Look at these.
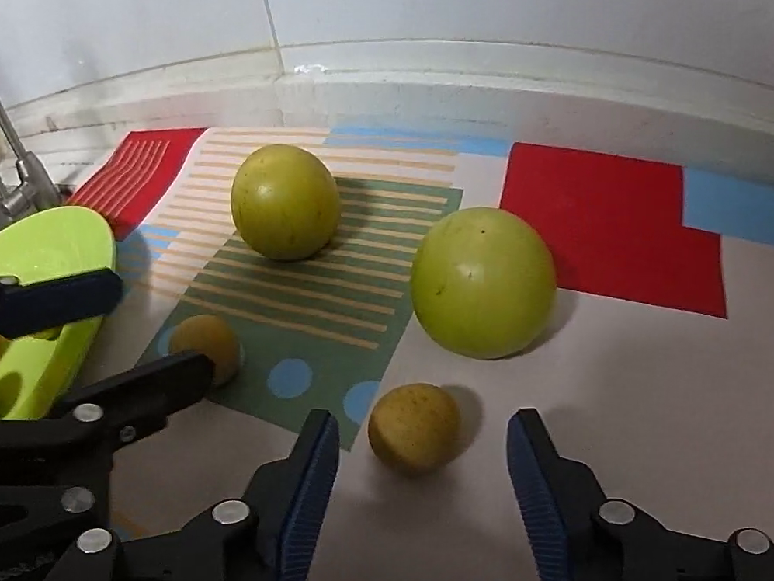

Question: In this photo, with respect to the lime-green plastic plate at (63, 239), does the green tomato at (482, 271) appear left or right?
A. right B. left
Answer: A

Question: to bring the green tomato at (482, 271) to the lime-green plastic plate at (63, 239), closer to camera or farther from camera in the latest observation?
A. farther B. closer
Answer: A

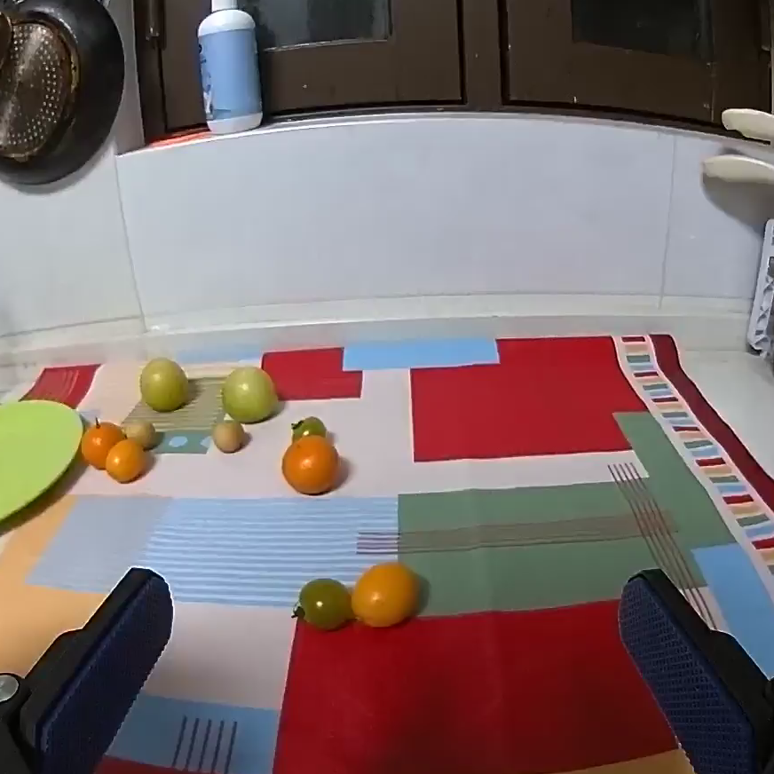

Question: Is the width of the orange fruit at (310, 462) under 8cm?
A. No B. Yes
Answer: B

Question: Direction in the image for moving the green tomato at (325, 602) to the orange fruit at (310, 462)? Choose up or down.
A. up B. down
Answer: A

